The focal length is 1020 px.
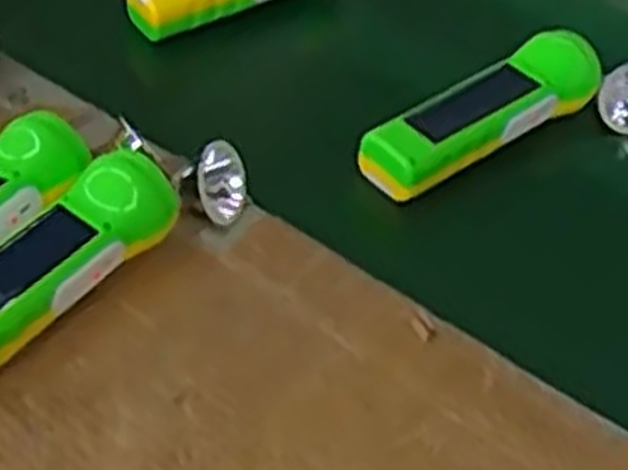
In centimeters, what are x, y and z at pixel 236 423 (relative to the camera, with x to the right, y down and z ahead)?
(-3.5, 8.5, 46.4)

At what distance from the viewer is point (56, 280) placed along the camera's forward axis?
463mm

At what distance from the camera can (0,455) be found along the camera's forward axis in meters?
0.43

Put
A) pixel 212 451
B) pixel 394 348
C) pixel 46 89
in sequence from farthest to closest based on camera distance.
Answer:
1. pixel 46 89
2. pixel 394 348
3. pixel 212 451

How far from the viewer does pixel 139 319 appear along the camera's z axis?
1.615 feet

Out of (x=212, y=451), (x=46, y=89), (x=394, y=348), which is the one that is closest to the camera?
(x=212, y=451)

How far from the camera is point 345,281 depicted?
1.738ft

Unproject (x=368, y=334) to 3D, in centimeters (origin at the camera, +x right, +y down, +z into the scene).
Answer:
(2.6, 4.8, 50.5)

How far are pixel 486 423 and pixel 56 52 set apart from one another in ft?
1.70

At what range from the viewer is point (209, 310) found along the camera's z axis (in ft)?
1.65

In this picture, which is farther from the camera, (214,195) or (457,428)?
(214,195)

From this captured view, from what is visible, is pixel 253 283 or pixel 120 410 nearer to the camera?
pixel 120 410

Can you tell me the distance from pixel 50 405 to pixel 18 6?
452 millimetres

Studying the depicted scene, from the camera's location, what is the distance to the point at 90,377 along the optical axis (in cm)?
46.7

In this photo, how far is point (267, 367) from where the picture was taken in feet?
1.59

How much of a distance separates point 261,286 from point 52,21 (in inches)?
15.99

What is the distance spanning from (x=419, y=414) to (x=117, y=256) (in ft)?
0.53

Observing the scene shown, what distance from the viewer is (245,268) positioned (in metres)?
0.53

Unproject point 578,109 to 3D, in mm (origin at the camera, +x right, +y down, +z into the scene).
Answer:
(165, -79, 659)

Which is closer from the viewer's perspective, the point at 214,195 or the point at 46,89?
the point at 214,195

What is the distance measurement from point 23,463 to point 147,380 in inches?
2.69

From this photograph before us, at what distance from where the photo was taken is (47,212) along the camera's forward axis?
1.594ft

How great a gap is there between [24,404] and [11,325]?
0.04 metres
